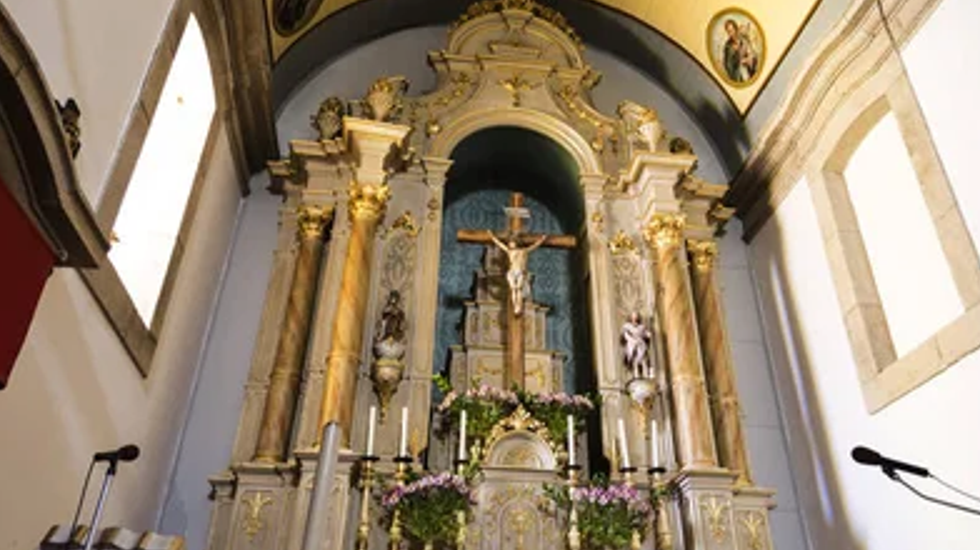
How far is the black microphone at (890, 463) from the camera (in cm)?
289.9
